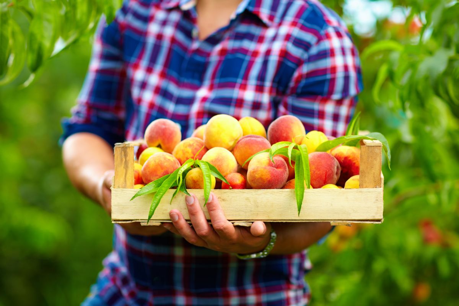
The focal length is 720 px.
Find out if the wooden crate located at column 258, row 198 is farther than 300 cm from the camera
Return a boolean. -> False
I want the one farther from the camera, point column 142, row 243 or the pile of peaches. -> Point column 142, row 243
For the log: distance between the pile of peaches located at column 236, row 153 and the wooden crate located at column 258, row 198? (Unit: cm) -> 11 cm
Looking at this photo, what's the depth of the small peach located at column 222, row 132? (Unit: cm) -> 126 cm
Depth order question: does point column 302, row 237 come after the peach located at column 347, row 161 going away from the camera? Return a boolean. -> True
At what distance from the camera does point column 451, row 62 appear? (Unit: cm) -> 142 cm
